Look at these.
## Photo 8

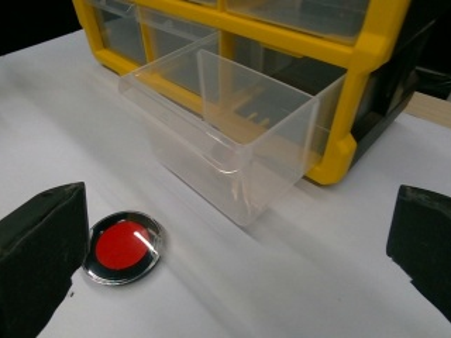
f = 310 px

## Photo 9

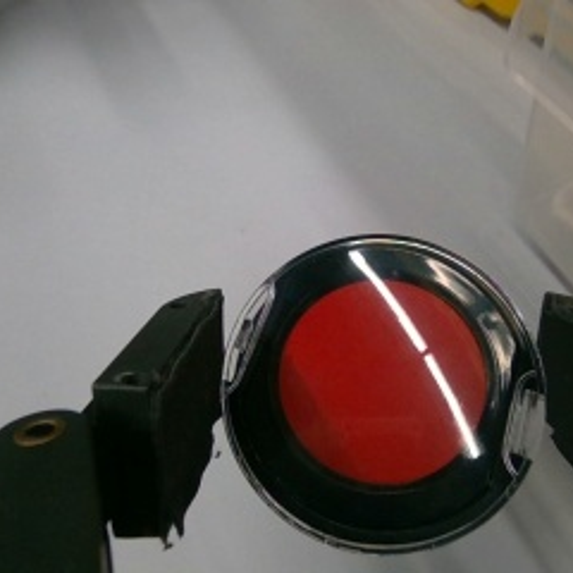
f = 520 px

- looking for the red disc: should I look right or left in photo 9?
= right
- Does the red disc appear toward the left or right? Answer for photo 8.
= left
